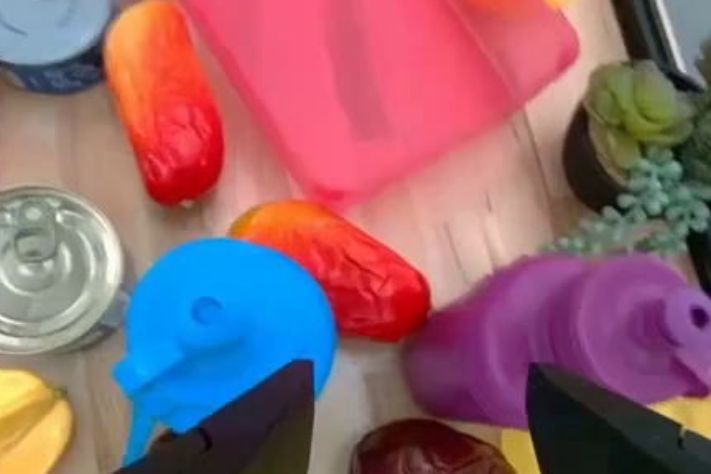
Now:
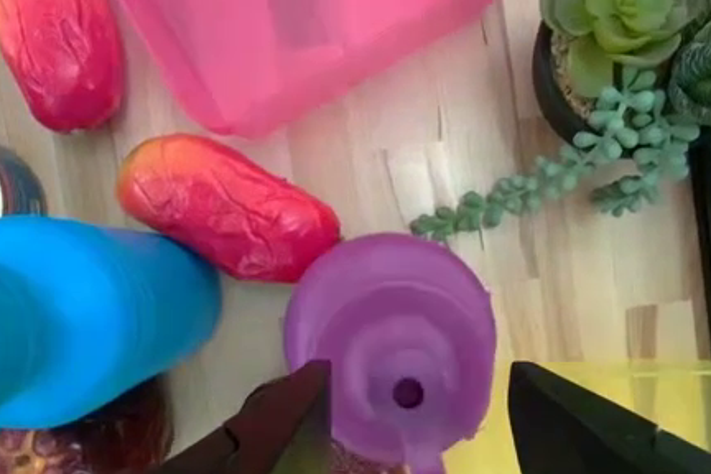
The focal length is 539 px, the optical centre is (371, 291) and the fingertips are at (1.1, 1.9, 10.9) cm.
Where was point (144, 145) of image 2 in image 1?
[254, 210]
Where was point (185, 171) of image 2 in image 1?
[303, 232]
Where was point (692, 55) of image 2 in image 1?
[704, 133]
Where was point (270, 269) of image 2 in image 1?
[376, 324]
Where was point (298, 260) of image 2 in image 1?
[403, 314]
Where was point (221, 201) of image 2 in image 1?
[336, 259]
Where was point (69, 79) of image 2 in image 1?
[189, 155]
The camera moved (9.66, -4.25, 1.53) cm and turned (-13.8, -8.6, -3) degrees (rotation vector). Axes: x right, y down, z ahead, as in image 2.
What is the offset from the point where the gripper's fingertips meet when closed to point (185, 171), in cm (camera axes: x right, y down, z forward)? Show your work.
Match in image 1: (303, 232)
Lens distortion: small
Without the rotation = (303, 232) rotated by (13.8, 8.6, 3) degrees = (390, 94)
Parallax in x = 390 - 185 = 205 px
Pixels from centre = 390 - 371 = 19 px
Depth = (focal length * move right - pixels from centre * move ahead) / parallax = (539 * 9.66 - 19 * 1.53) / 205 = (5206.74 - 29.07) / 205 = 5177.67 / 205 = 25.3 cm
Right of the camera = (x - centre x) * depth / focal length = (185 - 371) * 25.3 / 539 = -8.7 cm
Down from the camera = (y - centre y) * depth / focal length = (171 - 291) * 25.3 / 539 = -5.6 cm
From the fingertips = (right, down, depth) - fingertips = (-8.7, -5.6, 25.3) - (1.1, 1.9, 10.9) = (-9.8, -7.5, 14.4) cm
Between the fingers? no
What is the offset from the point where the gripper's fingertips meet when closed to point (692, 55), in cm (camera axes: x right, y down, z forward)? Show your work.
Match in image 1: (704, 133)
Lens distortion: small
Without the rotation = (704, 133) rotated by (13.8, 8.6, 3) degrees = (892, -28)
Parallax in x = 892 - 692 = 200 px
Pixels from centre = 892 - 371 = 521 px
Depth = (focal length * move right - pixels from centre * move ahead) / parallax = (539 * 9.66 - 521 * 1.53) / 200 = (5206.74 - 797.13) / 200 = 4409.61 / 200 = 22.0 cm
Right of the camera: about 13.2 cm
Down from the camera: about -9.8 cm
From the fingertips = (right, down, depth) - fingertips = (13.2, -9.8, 22.0) - (1.1, 1.9, 10.9) = (12.1, -11.7, 11.1) cm
Between the fingers? no
